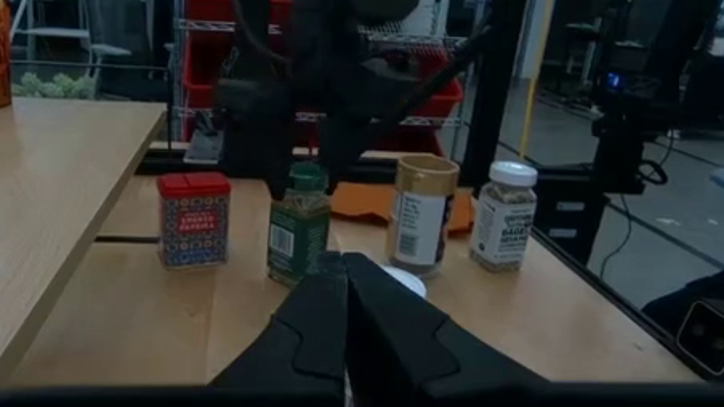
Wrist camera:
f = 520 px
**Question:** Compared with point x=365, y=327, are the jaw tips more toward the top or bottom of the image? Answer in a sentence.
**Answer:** The jaw tips are nearer the top of the image than point x=365, y=327.

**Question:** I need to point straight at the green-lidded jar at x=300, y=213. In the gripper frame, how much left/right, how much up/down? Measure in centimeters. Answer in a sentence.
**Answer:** Aligning the claw with the green-lidded jar at x=300, y=213 in the end effector's frame takes 1.0 cm left and 12.3 cm down.

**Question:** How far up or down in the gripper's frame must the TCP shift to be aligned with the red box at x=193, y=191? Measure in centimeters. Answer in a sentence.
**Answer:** In the gripper frame, the vertical correction needed to align with the red box at x=193, y=191 is 11.2 cm down.

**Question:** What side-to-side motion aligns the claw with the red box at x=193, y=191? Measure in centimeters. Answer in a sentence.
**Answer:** In the left-right direction, the red box at x=193, y=191 is displaced from the claw by 10.9 cm left.

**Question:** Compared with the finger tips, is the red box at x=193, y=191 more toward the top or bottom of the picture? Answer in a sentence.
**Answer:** The red box at x=193, y=191 is closer to the top edge than the finger tips.

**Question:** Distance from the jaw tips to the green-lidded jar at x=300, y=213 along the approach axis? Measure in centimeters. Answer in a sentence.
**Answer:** The green-lidded jar at x=300, y=213 lies ahead of the gripper tips, along the gripper axis, by 32.5 cm.

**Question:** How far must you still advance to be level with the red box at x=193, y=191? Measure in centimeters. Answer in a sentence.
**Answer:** The red box at x=193, y=191 lies ahead of the gripper tips, along the gripper axis, by 35.2 cm.

